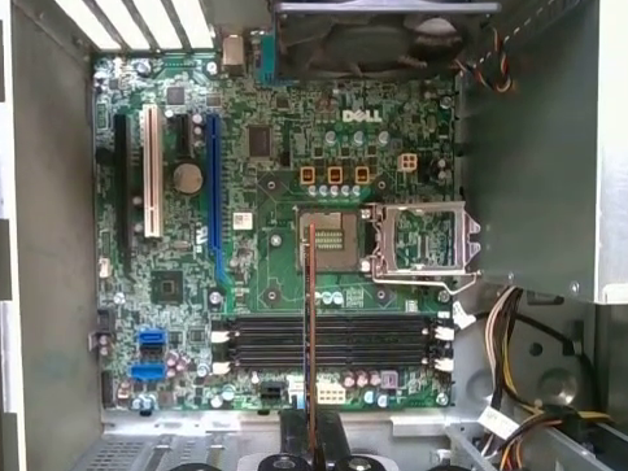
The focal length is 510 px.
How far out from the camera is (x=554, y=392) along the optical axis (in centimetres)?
37.6

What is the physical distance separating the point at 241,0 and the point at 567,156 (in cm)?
17.9

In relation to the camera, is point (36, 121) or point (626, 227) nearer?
point (626, 227)

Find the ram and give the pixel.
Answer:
(309, 304)

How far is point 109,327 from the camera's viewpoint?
332 mm

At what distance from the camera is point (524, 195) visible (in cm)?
28.0

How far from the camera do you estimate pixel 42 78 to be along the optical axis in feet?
0.91

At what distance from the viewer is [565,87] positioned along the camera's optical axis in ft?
0.80

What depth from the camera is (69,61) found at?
0.32 metres

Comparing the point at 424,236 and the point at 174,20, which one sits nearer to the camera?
the point at 174,20

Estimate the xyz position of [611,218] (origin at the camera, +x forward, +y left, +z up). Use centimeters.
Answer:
(22.0, -12.2, 0.7)

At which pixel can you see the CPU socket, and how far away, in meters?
(417, 239), 0.358 meters

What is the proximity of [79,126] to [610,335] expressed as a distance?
38.6 centimetres

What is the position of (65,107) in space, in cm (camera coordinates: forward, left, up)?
(30.6, 15.1, 7.8)

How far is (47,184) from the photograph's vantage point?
0.911 feet

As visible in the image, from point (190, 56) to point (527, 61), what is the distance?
20.8cm

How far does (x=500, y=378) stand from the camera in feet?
1.19

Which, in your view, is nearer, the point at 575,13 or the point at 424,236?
the point at 575,13

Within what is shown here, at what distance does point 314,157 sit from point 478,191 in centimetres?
10.9
